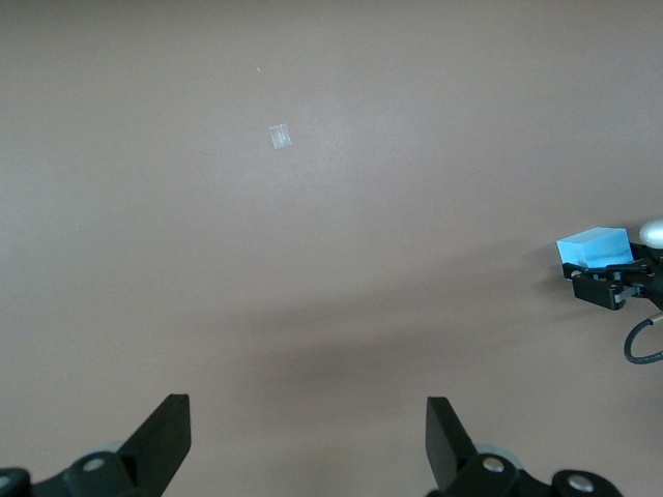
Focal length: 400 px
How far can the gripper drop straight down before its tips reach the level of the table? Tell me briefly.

I'd estimate 41 cm.

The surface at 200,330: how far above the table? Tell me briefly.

It's 0 cm up.

